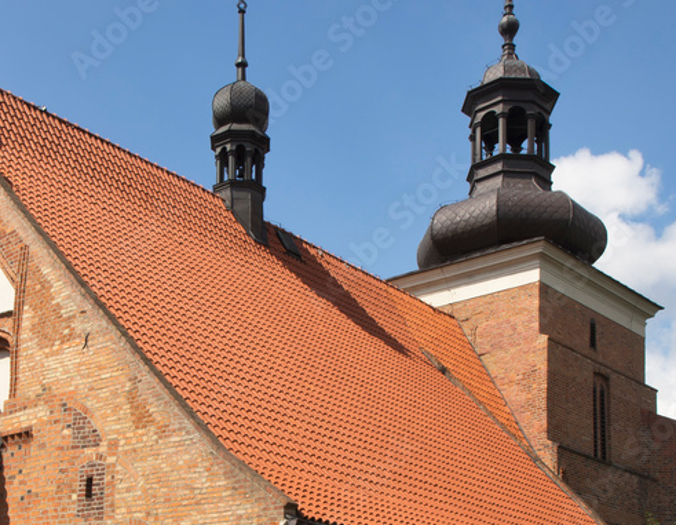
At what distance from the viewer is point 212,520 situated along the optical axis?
14.3m

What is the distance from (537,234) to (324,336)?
385 inches

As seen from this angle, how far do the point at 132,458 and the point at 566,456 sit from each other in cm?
1289

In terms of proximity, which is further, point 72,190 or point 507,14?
point 507,14

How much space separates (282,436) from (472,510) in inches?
156

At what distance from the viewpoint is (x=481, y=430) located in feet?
77.4

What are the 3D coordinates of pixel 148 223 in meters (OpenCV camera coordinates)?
(-3.12, -0.64, 20.61)

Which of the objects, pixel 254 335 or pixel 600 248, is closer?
pixel 254 335

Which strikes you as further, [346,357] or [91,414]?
[346,357]

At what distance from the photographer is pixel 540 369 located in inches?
1081

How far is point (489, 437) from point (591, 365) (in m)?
6.51

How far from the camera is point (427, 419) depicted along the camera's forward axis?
2127 cm

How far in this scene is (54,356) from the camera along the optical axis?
16.5 metres

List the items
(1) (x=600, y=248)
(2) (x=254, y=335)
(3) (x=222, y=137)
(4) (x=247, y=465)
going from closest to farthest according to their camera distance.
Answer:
(4) (x=247, y=465), (2) (x=254, y=335), (3) (x=222, y=137), (1) (x=600, y=248)

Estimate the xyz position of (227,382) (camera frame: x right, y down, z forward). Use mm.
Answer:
(-1471, 1601, 16724)

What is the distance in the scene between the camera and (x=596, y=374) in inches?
1166

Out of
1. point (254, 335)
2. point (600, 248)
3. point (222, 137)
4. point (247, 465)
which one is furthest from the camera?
point (600, 248)

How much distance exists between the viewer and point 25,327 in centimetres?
1698

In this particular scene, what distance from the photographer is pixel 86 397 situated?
16.0 metres

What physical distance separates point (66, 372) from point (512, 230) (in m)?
15.3

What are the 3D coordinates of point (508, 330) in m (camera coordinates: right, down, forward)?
(3.81, 1.52, 28.56)

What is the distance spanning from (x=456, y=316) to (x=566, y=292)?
2.55 m

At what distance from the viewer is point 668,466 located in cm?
3002
